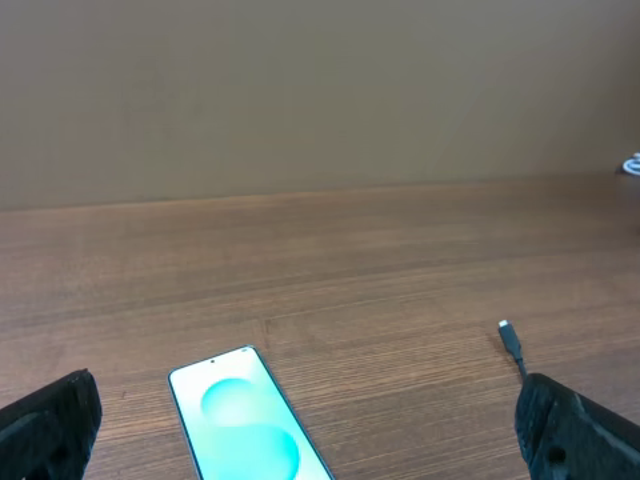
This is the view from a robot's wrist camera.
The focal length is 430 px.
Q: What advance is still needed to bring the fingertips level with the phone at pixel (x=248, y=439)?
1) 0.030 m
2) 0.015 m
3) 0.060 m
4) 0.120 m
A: 4
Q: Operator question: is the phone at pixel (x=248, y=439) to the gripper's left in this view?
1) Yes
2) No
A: 1
